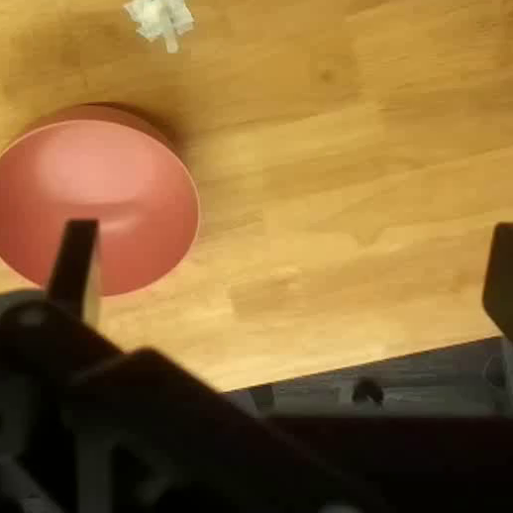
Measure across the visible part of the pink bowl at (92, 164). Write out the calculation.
Real span ≈ 16.3 cm
Edge pixels: (8, 264), (171, 149)
Apparent span = √((171 - 8)² + (264 - 149)²) = 199 px
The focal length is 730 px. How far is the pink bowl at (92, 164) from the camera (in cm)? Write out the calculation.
Depth = focal length · real span / apparent span = 730 · 16.3 / 199 = 59.8 cm
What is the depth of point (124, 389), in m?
0.091
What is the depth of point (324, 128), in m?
0.592
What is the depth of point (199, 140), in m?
0.599
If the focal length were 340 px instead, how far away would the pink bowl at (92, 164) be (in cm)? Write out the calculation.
Depth = focal length · real span / apparent span = 340 · 16.3 / 199 = 27.8 cm
